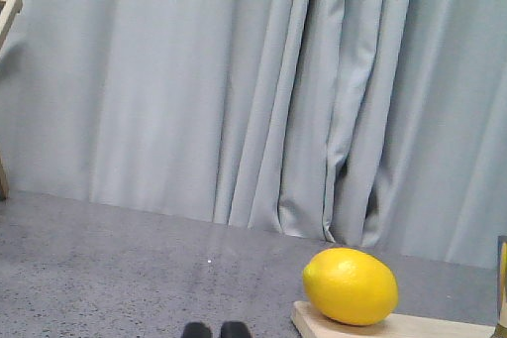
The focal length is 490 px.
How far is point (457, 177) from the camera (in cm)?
81.4
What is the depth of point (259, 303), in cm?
48.8
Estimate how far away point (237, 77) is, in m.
0.753
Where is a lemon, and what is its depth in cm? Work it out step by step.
Location: (351, 286)
Endpoints: (304, 268), (397, 306)
Size in pixels = √((397 − 304)² + (306 − 268)²) = 100 px
True size ≈ 8.5 cm
Distance = focal length × true size / size in pixels = 490 × 8.5 / 100 = 41.6 cm
